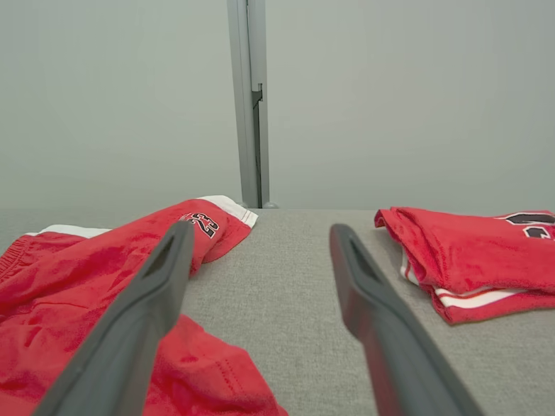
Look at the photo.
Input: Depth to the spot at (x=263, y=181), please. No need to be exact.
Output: 78 centimeters.
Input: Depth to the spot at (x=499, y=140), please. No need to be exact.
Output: 69 centimeters.
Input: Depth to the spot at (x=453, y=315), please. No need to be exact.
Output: 27 centimeters.
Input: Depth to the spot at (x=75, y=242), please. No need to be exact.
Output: 33 centimeters.
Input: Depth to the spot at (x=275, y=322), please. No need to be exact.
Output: 27 centimeters.
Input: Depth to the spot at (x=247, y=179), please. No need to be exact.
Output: 78 centimeters.
